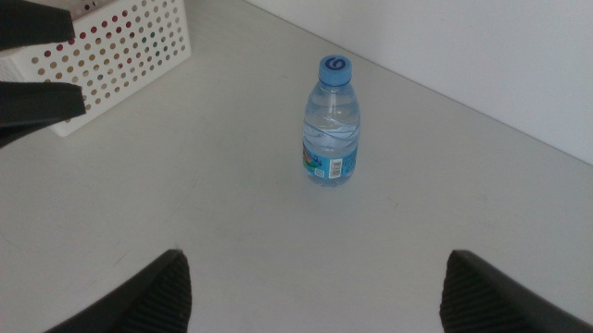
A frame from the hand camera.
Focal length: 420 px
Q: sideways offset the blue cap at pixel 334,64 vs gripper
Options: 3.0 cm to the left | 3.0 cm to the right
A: 3.0 cm to the right
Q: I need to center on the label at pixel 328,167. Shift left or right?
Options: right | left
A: right
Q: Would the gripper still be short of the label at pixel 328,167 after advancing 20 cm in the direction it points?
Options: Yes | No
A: Yes
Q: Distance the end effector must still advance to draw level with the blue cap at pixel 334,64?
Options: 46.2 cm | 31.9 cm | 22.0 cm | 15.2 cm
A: 31.9 cm
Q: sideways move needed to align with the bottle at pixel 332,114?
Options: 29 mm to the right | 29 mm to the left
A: 29 mm to the right
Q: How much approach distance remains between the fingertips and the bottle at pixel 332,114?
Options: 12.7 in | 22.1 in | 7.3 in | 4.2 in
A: 12.7 in
